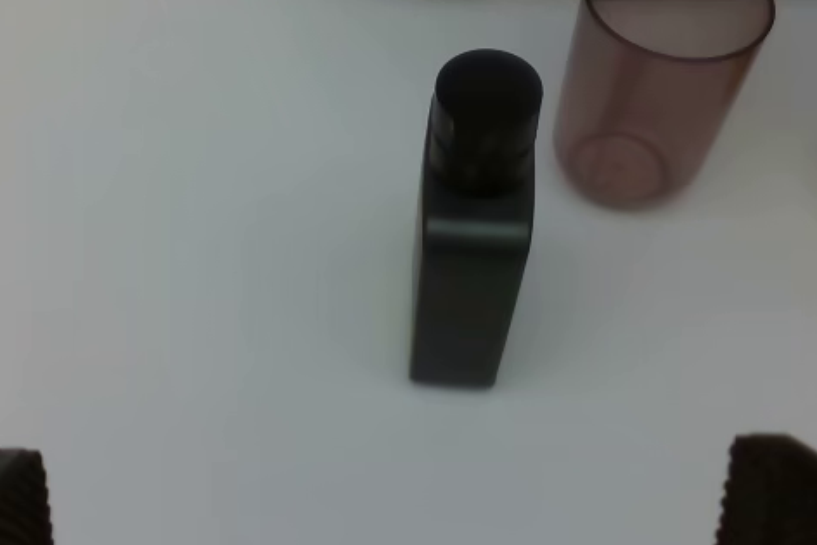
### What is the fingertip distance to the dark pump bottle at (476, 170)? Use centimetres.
19.0 cm

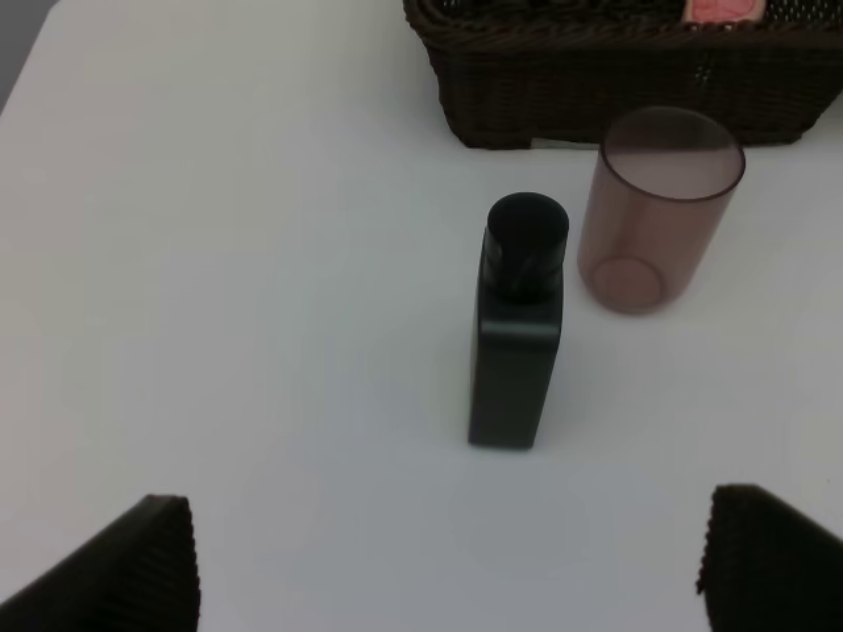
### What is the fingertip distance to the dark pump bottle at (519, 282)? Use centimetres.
19.1 cm

